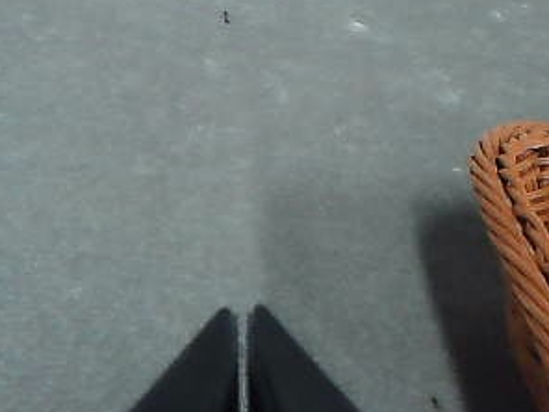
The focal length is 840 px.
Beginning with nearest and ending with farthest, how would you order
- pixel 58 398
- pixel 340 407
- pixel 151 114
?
pixel 340 407, pixel 58 398, pixel 151 114

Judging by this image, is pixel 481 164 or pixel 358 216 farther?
pixel 358 216

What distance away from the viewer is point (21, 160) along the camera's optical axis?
0.341m

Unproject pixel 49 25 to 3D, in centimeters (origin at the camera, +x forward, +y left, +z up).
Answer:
(43.3, 11.8, 9.5)

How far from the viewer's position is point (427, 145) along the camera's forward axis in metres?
0.403

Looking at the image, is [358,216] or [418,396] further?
[358,216]

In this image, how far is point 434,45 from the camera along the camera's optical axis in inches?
19.32

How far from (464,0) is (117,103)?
10.66 inches

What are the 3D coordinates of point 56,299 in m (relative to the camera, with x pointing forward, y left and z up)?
(0.287, 0.073, -0.031)

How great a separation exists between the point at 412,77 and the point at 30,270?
24.3cm

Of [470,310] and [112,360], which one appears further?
[470,310]

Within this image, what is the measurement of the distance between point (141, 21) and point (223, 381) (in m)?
0.377

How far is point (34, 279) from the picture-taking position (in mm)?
292

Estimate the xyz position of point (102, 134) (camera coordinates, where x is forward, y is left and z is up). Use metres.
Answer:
(0.365, 0.075, 0.031)

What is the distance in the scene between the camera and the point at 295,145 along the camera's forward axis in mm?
384

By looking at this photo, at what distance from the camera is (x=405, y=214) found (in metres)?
0.358

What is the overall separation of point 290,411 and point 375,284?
0.228 m

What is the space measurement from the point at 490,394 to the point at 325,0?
0.297 m

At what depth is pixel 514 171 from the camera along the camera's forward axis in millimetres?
270

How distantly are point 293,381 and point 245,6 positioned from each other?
41.2 cm

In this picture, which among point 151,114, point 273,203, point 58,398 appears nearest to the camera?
point 58,398

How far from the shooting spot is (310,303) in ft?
1.006

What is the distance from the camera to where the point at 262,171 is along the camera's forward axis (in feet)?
1.194
